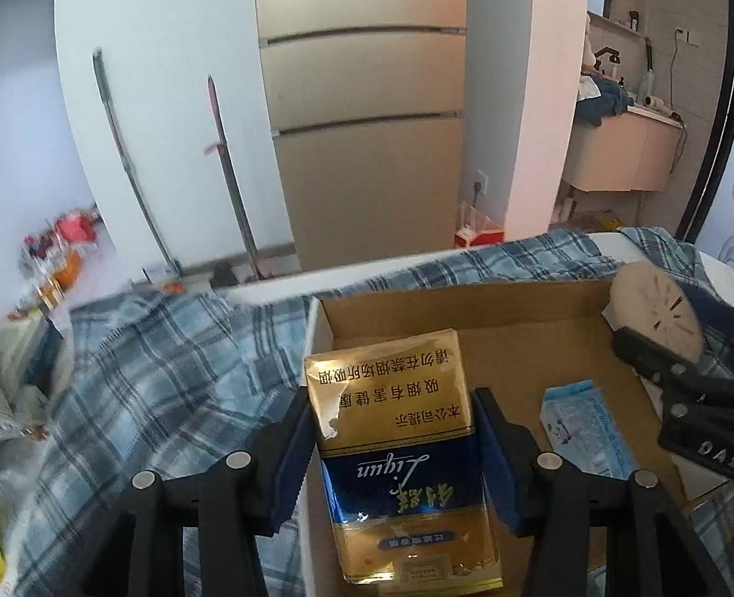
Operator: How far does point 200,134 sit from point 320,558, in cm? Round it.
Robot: Straight line: 143 cm.
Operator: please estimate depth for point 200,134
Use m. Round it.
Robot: Around 1.13 m.
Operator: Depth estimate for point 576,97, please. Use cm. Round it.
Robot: It's roughly 87 cm from the lens.
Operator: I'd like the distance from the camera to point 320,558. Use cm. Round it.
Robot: 11 cm from the camera.
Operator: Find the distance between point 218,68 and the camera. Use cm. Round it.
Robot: That's 97 cm.
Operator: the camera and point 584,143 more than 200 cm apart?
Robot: No.
